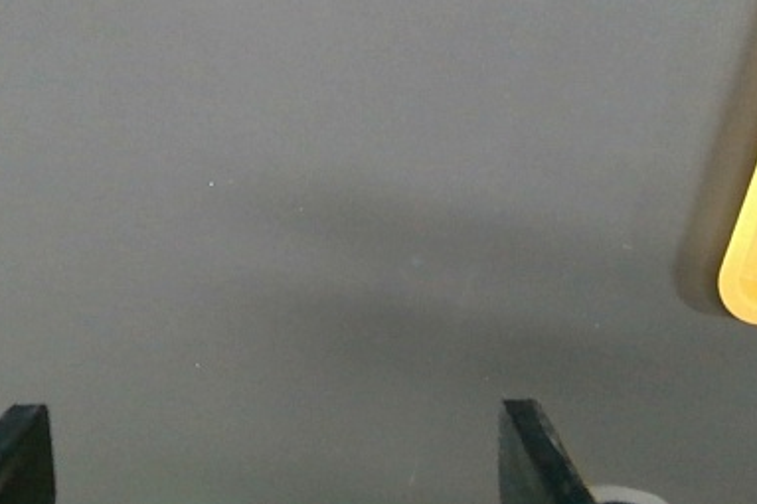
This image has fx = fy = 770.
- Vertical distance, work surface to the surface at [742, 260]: 23 mm
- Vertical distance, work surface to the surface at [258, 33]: 0 mm
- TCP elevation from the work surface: 393 mm
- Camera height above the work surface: 537 mm
